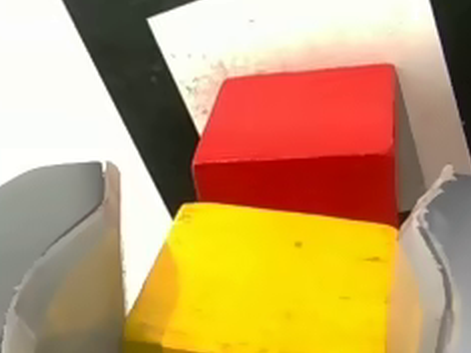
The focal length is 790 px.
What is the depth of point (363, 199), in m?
0.156
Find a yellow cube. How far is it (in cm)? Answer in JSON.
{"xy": [257, 319], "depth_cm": 11.1}
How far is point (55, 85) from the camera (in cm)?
20.6
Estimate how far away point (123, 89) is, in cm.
20.1
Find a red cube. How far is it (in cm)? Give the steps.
Location: (301, 139)
Opposite edges: (199, 144), (395, 144)
Size in the image = 395 - 199 = 196 px
Real size ~ 4.0 cm
Depth = focal length * real size / size in the image = 790 * 4.0 / 196 = 16.1 cm
